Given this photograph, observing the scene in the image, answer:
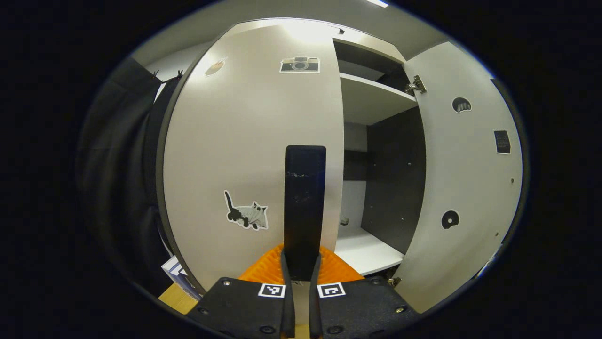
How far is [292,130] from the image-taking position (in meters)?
0.149

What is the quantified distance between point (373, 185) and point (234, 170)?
1.501ft

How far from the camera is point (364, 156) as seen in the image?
0.502 metres

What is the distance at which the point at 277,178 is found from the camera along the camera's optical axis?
0.487 feet

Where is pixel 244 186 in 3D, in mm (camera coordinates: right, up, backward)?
(-57, -17, -145)

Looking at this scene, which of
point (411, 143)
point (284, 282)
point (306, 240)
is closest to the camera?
point (284, 282)

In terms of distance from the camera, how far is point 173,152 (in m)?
0.133

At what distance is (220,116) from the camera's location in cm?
14.1

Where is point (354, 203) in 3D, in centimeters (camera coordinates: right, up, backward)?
(19.3, -12.6, -49.8)

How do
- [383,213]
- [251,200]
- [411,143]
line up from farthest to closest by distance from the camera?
[383,213] > [411,143] > [251,200]

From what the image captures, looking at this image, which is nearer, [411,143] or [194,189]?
[194,189]

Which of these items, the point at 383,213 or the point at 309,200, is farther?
the point at 383,213

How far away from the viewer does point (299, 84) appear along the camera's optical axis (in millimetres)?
151

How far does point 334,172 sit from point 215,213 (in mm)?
138

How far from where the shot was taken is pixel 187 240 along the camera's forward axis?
0.132 metres

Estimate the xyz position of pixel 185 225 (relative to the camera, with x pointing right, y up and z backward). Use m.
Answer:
(-0.143, -0.075, -0.134)

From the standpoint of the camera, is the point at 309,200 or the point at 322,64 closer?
the point at 309,200

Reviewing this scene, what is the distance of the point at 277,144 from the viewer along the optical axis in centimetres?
14.8

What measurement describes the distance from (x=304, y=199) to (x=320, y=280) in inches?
2.76

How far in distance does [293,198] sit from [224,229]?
3.90 inches

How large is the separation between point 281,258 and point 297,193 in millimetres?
64

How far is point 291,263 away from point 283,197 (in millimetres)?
74

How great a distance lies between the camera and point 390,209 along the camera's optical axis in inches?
14.81
